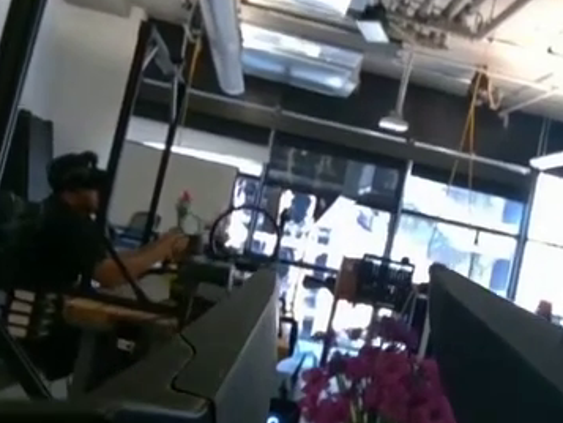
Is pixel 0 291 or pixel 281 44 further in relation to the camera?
pixel 281 44

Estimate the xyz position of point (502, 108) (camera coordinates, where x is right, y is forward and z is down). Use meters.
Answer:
(2.111, 4.712, -0.988)

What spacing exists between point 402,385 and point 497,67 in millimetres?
4183

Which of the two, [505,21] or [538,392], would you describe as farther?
[505,21]

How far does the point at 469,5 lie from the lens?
3.356 metres

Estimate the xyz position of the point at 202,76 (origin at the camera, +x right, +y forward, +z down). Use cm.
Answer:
(-74.9, 497.4, -130.2)

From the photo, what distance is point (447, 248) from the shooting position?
15.134ft

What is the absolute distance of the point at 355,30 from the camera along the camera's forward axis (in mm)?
3928

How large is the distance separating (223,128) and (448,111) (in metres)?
2.166

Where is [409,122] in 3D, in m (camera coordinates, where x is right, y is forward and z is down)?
(1.225, 4.793, -0.853)

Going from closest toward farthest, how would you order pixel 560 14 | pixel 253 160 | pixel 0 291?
pixel 0 291, pixel 560 14, pixel 253 160

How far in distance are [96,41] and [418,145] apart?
3.381 meters

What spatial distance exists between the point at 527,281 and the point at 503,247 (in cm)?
37.6

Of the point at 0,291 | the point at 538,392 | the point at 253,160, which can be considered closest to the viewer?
the point at 538,392

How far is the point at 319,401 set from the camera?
528 millimetres

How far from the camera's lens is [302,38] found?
4.092 metres

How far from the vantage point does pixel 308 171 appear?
15.759ft

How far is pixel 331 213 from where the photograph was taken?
4720 millimetres

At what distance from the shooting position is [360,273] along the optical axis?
431.9 centimetres

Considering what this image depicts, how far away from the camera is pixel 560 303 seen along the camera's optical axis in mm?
4441

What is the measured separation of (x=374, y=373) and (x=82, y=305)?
154.3 cm

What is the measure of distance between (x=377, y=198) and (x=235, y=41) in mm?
1938

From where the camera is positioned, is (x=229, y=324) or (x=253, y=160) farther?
(x=253, y=160)
